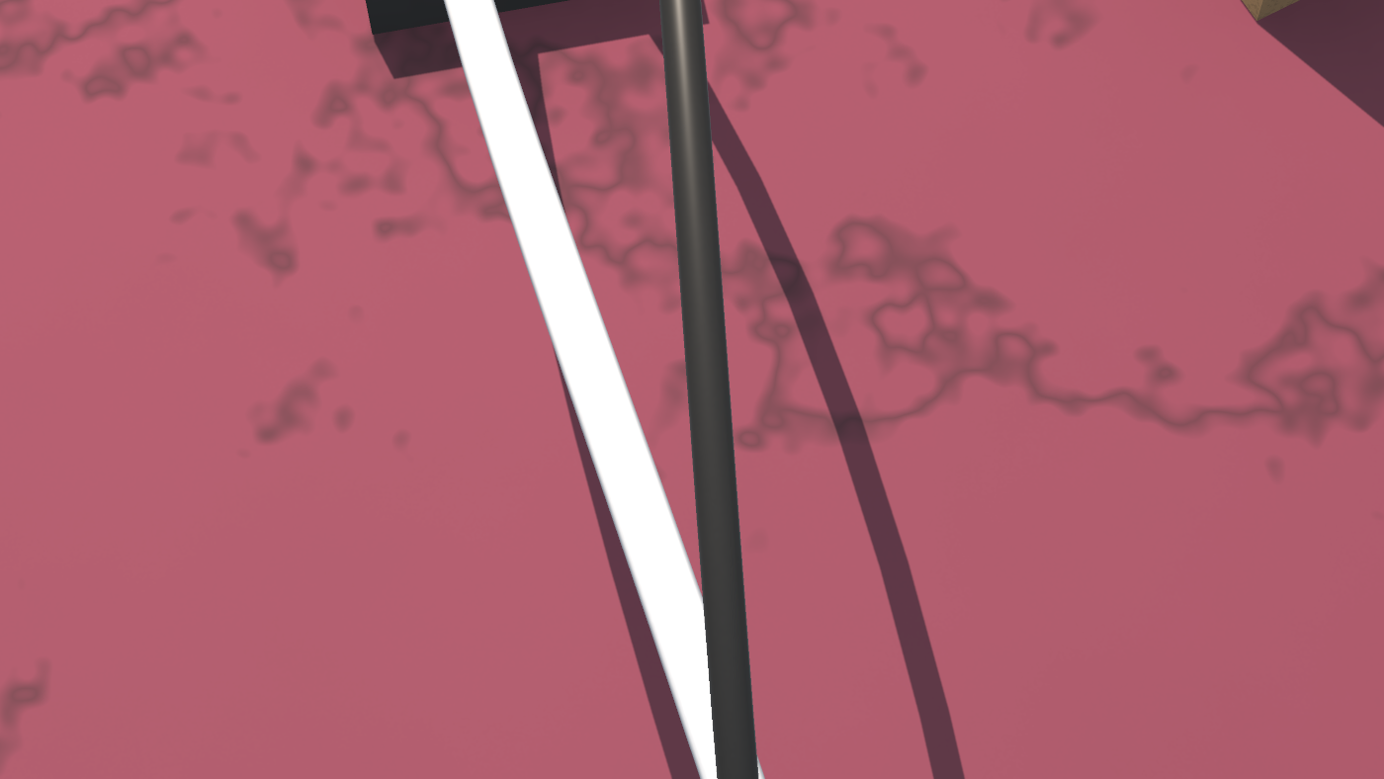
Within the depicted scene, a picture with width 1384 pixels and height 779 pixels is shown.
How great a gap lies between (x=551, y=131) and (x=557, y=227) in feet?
0.66

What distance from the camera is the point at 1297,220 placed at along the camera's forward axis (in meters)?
0.64

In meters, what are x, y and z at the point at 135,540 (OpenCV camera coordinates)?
(-0.112, 0.030, 0.610)

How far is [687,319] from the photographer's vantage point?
349 mm

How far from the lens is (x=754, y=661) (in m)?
0.60

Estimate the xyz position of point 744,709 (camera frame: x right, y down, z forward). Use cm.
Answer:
(0.6, 3.7, 35.3)

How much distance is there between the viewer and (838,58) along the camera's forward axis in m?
0.66

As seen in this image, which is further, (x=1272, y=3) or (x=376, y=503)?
(x=1272, y=3)

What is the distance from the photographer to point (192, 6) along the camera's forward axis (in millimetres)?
663

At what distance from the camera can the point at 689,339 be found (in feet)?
1.15

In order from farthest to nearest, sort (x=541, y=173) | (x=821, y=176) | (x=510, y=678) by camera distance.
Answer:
(x=821, y=176) → (x=510, y=678) → (x=541, y=173)

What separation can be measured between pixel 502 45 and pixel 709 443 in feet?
0.51

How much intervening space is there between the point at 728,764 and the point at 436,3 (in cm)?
32.8

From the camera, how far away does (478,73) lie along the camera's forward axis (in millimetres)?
481

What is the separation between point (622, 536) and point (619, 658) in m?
0.19

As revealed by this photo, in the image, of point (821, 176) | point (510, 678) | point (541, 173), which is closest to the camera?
point (541, 173)

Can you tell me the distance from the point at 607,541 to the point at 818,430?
49 mm

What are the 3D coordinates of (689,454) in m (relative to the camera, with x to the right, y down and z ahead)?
(-0.001, 0.013, 0.616)

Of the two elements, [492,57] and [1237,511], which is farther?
[1237,511]

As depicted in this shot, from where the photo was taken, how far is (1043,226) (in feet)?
2.09

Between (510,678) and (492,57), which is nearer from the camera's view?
(492,57)

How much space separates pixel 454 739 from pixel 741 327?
0.11m

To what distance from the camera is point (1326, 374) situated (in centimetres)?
62.3
